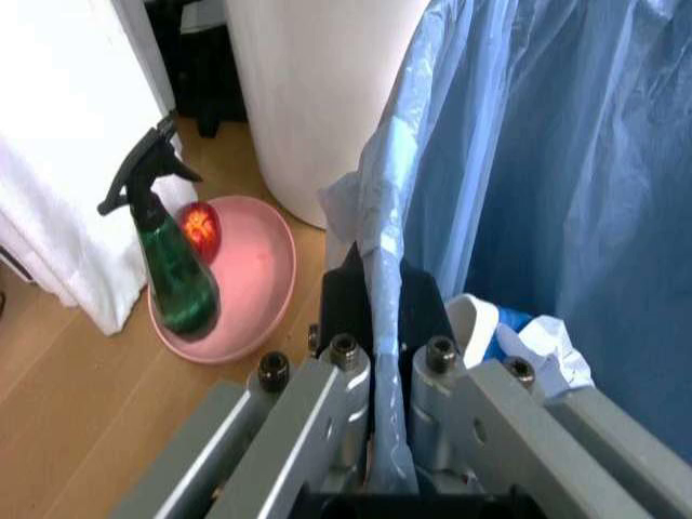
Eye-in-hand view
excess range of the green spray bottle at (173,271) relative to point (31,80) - 9 cm
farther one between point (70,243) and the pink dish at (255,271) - the pink dish at (255,271)
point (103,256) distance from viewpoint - 45 cm
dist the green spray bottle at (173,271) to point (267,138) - 19 cm
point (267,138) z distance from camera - 50 cm
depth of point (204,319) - 47 cm
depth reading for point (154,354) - 48 cm
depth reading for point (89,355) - 48 cm
